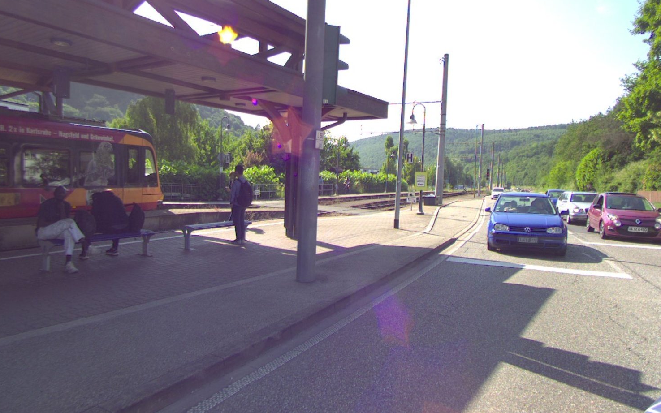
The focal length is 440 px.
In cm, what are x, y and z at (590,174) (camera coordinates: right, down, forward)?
(3609, -430, 6411)

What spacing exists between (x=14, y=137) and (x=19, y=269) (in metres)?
8.38

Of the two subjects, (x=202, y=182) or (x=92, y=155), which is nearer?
(x=92, y=155)

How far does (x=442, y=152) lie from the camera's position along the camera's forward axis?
109 ft

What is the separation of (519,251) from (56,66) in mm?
9899

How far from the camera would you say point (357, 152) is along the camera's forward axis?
3018 inches

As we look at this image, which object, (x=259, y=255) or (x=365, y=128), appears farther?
(x=365, y=128)

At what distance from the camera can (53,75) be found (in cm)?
594

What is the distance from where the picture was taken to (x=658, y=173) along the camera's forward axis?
4118 cm

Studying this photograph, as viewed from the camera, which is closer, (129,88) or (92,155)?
(129,88)

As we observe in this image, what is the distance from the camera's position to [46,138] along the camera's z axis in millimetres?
13446

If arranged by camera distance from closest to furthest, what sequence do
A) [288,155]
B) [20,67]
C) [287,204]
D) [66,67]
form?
[66,67]
[20,67]
[287,204]
[288,155]

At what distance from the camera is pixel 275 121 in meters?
10.6

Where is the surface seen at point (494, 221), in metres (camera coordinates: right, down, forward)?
(3.88, 0.33, 10.83)

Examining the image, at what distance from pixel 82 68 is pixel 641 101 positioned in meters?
30.8

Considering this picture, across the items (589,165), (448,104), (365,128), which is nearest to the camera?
(448,104)

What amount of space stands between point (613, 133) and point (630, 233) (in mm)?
63393

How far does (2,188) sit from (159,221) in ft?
15.2

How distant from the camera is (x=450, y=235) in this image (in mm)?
12639

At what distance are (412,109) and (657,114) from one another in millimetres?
14993

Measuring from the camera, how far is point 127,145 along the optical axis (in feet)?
51.9

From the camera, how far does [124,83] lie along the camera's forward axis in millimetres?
6904

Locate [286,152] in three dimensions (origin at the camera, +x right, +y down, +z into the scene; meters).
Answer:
(-4.32, -5.06, 42.73)
